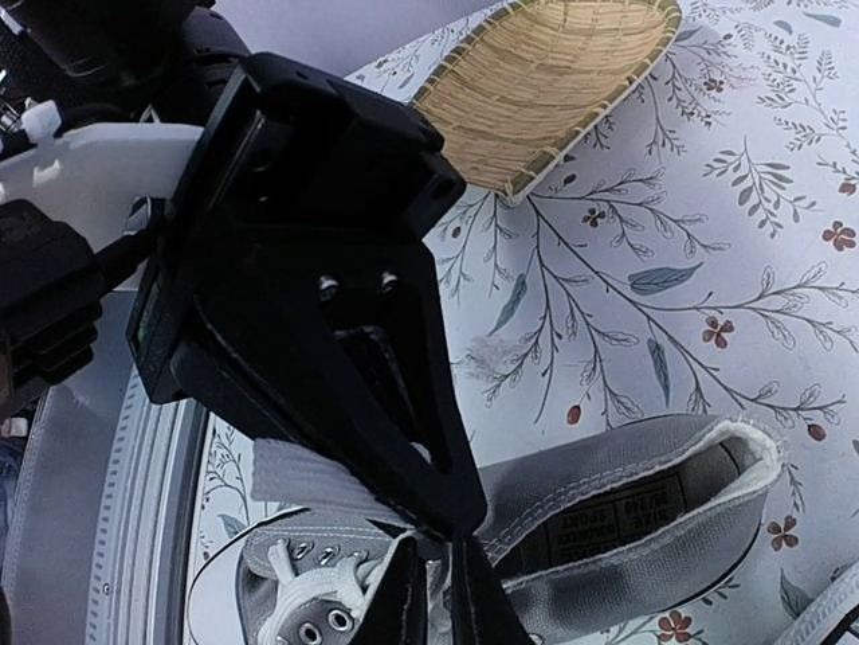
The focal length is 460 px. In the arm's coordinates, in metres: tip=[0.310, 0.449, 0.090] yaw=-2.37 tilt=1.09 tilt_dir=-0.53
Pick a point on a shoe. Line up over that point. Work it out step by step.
Shoe: pixel (612, 527)
Spot straight below the gripper: (437, 553)
Gap right in the picture ≈ 0.032 m
Gap up in the picture ≈ 0.008 m
Picture right, in the arm's axes = (cos(yaw), sin(yaw)) = (cos(-2.37), sin(-2.37)) = (-0.717, -0.697)
Picture up, in the arm's axes = (-sin(yaw), cos(yaw)) = (0.697, -0.717)
Move = gap right × picture right + gap up × picture up = 0.032 × (-0.717, -0.697) + 0.008 × (0.697, -0.717) = (-0.017, -0.028) m
New position = tip + move = (0.310, 0.449) + (-0.017, -0.028) = (0.293, 0.421) m
Length of the move = √((-0.017)² + (-0.028)²) = 0.033 m
Lined up already (within 0.02 m)? 0.033 ≥ 0.02, so no
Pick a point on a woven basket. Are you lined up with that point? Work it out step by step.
Woven basket: pixel (544, 66)
Spot straight below the gripper: (437, 553)
Gap right in the picture ≈ 0.059 m
Gap up in the picture ≈ 0.303 m
Picture right, in the arm's axes = (cos(yaw), sin(yaw)) = (cos(-2.37), sin(-2.37)) = (-0.717, -0.697)
Picture up, in the arm's axes = (-sin(yaw), cos(yaw)) = (0.697, -0.717)
Move = gap right × picture right + gap up × picture up = 0.059 × (-0.717, -0.697) + 0.303 × (0.697, -0.717) = (0.169, -0.258) m
New position = tip + move = (0.310, 0.449) + (0.169, -0.258) = (0.479, 0.191) m
Length of the move = √(0.169² + (-0.258)²) = 0.308 m
Lined up (within 0.02 m)? 0.308 ≥ 0.02, so no
